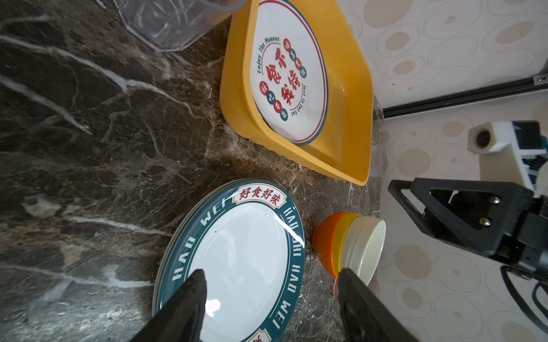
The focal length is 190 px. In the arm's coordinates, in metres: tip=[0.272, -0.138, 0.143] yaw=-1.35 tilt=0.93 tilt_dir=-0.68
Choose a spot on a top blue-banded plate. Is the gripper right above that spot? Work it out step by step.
Top blue-banded plate: at (238, 236)
Going straight down, the gripper lands at: (182, 240)
Offset right in the picture ≈ 0.076 m
Offset up in the picture ≈ -0.016 m (measured in the arm's xy plane; from this camera angle, the point appears above the landing spot)
Picture right, in the arm's axes = (cos(yaw), sin(yaw)) = (cos(-1.35), sin(-1.35)) = (0.219, -0.976)
Picture up, in the arm's axes = (-sin(yaw), cos(yaw)) = (0.976, 0.219)
Move = offset right · picture right + offset up · picture up = 0.076 · (0.219, -0.976) + (-0.016) · (0.976, 0.219) = (0.001, -0.078) m
Target = tip + move = (0.272, -0.138) + (0.001, -0.078) = (0.273, -0.216) m
Length of the move = √(0.001² + (-0.078)²) = 0.078 m
Lined up (within 0.02 m)? 0.078 ≥ 0.02, so no
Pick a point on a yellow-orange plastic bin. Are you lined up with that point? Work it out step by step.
Yellow-orange plastic bin: at (335, 154)
Going straight down, the gripper lands at: (182, 240)
Offset right in the picture ≈ 0.352 m
Offset up in the picture ≈ 0.104 m
Picture right, in the arm's axes = (cos(yaw), sin(yaw)) = (cos(-1.35), sin(-1.35)) = (0.219, -0.976)
Picture up, in the arm's axes = (-sin(yaw), cos(yaw)) = (0.976, 0.219)
Move = offset right · picture right + offset up · picture up = 0.352 · (0.219, -0.976) + 0.104 · (0.976, 0.219) = (0.179, -0.321) m
Target = tip + move = (0.272, -0.138) + (0.179, -0.321) = (0.451, -0.459) m
Length of the move = √(0.179² + (-0.321)²) = 0.368 m
Lined up (within 0.02 m)? 0.368 ≥ 0.02, so no
